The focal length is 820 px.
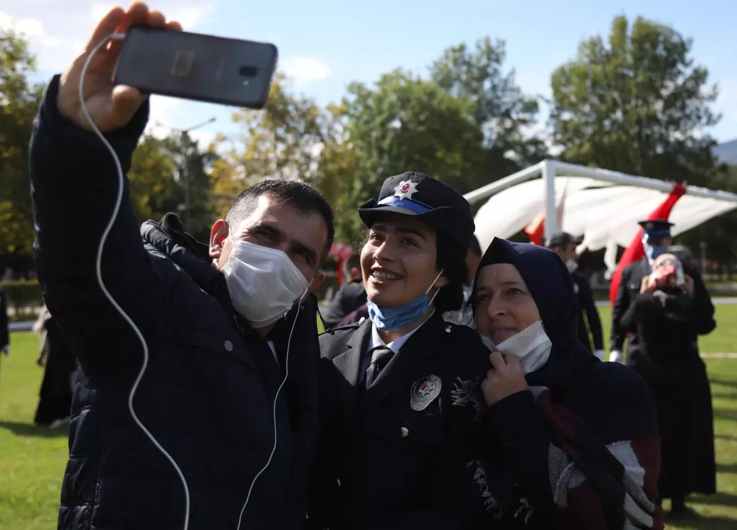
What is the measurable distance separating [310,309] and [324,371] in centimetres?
32

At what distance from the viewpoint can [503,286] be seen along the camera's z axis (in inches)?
118

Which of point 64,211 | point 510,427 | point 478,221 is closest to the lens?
point 64,211

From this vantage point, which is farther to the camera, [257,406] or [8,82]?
[8,82]

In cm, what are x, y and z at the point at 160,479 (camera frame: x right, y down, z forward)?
(-49, 50, 191)

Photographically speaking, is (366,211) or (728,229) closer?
(366,211)

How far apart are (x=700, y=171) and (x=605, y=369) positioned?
49.7 metres

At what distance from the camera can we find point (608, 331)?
21.9m

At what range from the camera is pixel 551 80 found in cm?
5241

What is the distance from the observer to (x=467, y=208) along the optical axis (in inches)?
120

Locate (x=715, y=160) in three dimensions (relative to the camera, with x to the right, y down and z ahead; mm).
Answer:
(21447, -6478, 50625)

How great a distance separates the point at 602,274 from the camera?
199 ft

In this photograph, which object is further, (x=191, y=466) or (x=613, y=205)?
(x=613, y=205)

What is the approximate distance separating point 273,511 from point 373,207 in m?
1.22

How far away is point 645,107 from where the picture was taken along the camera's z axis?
4841 centimetres

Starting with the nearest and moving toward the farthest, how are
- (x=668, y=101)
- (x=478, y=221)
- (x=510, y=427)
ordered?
(x=510, y=427) < (x=478, y=221) < (x=668, y=101)

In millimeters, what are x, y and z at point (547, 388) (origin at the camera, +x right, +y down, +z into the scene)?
(615, 423, 2812)

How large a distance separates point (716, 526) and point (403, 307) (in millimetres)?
4728

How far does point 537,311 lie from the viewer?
2947 millimetres

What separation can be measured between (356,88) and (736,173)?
4392 cm

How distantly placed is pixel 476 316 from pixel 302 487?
101cm

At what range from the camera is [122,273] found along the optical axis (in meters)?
1.85

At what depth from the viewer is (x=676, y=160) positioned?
48.5m
